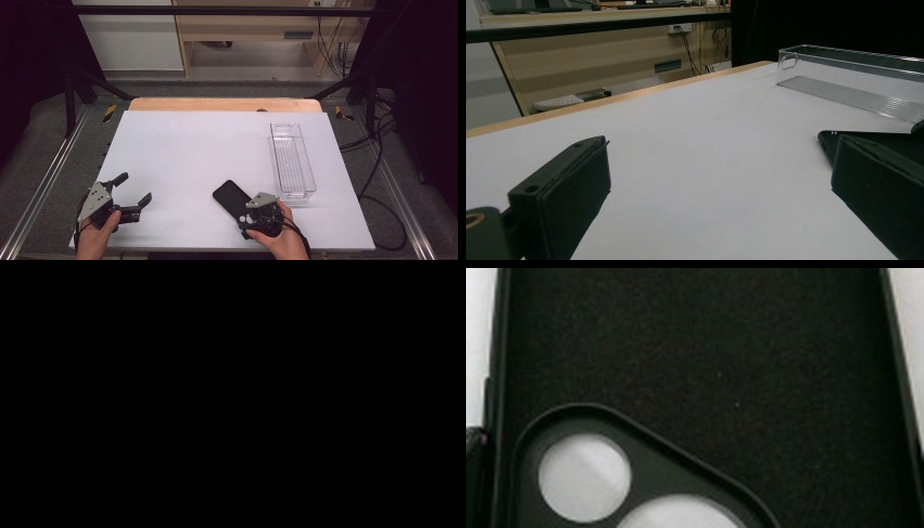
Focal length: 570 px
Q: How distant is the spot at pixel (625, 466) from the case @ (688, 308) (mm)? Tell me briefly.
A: 31 millimeters or so.
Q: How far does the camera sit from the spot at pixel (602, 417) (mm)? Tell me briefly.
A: The camera is 93 millimeters from the spot at pixel (602, 417).
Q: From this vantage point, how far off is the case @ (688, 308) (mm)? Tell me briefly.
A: I'd estimate 103 millimeters.
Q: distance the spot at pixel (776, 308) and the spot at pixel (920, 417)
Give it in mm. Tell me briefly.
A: The distance is about 32 millimeters.
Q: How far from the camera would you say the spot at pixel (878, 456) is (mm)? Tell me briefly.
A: Somewhere near 92 millimeters.
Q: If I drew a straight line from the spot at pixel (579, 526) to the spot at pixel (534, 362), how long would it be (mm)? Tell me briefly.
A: Close to 30 millimeters.
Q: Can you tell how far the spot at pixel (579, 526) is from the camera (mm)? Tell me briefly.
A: 86 millimeters from the camera.
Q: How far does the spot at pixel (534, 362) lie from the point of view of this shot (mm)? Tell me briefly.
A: Its depth is about 97 millimeters.
